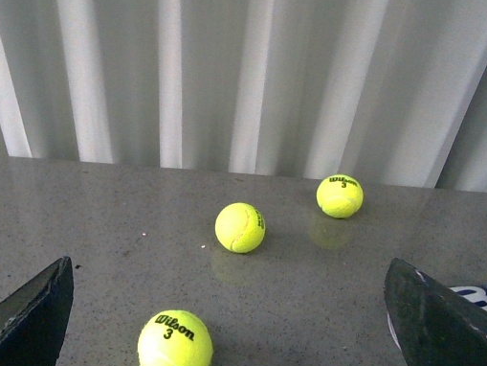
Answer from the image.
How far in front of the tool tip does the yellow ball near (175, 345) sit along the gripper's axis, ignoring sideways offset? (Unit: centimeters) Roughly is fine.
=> The gripper's remaining advance to be level with the yellow ball near (175, 345) is 14 centimeters.
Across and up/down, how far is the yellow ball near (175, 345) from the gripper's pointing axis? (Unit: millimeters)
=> To center the yellow ball near (175, 345) on the tool axis, the gripper moves 22 millimeters left and 202 millimeters down.
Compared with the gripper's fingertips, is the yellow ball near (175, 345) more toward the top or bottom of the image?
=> The yellow ball near (175, 345) is nearer the bottom of the image than the gripper's fingertips.
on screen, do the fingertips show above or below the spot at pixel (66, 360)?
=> The fingertips appear above the spot at pixel (66, 360) in the 2D image.
